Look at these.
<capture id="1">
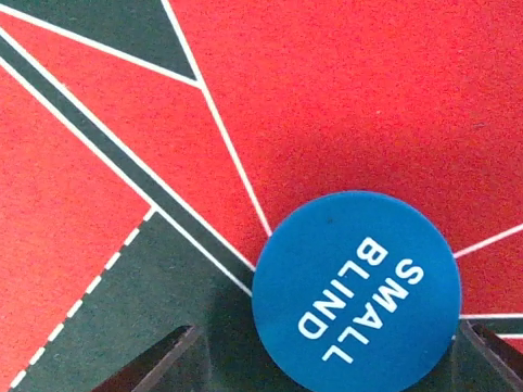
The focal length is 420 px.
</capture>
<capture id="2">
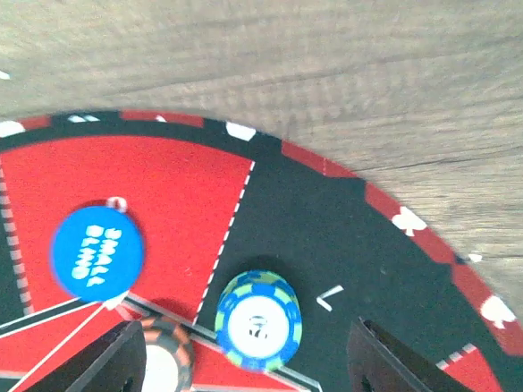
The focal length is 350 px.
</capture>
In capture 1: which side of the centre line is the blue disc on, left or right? right
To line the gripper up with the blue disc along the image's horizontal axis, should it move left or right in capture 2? left
